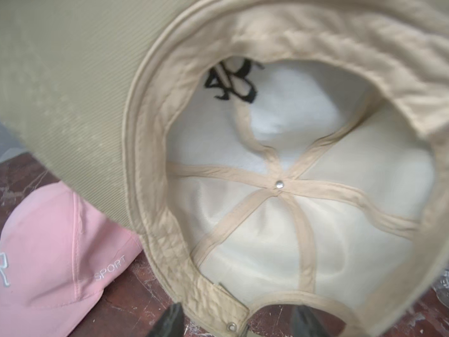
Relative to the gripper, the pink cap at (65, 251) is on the left.
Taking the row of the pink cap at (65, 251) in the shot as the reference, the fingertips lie below it.
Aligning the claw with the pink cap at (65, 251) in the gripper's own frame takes 8.5 in to the left and 3.7 in down.
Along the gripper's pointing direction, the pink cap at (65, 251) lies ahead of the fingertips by 5.6 in.
